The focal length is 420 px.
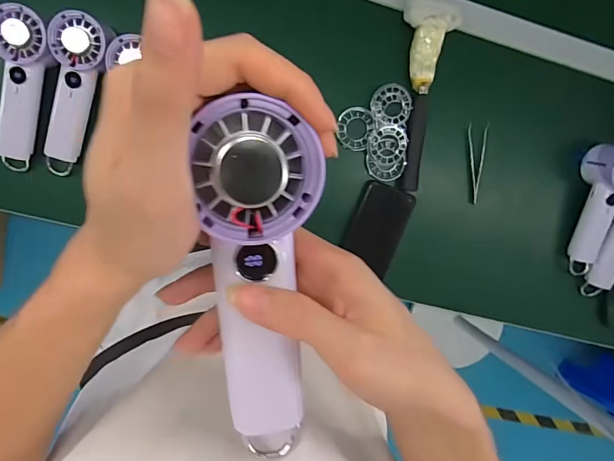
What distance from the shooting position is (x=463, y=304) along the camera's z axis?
680mm

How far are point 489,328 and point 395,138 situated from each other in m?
1.16

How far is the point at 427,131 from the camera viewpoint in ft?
1.98

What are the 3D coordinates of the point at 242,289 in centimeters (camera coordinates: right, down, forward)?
(-3.0, 2.6, 19.0)

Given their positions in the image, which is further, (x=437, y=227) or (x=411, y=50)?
(x=437, y=227)

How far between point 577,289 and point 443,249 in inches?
9.96

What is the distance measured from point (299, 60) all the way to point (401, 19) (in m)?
0.20

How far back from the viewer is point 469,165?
633mm

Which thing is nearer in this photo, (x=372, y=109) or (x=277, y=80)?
(x=277, y=80)

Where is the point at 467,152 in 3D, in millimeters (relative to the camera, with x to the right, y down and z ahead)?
(232, -116, 628)

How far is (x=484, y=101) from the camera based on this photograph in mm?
604

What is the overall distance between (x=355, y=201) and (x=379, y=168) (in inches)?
2.30

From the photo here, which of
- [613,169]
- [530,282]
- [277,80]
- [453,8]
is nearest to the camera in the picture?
[277,80]

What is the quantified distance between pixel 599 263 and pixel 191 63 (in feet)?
2.50

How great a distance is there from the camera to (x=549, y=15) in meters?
0.82

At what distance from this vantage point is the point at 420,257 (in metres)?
0.65

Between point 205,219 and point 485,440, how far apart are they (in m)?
0.21

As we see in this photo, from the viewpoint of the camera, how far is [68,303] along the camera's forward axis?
0.18m

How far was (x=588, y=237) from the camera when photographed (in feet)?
2.24

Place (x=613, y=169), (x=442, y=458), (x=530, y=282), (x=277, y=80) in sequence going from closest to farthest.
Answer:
1. (x=277, y=80)
2. (x=442, y=458)
3. (x=613, y=169)
4. (x=530, y=282)

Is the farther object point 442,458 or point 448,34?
point 448,34

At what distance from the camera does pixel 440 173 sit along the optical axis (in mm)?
628

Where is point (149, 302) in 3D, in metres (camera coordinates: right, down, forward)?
(-0.147, 0.066, 0.381)
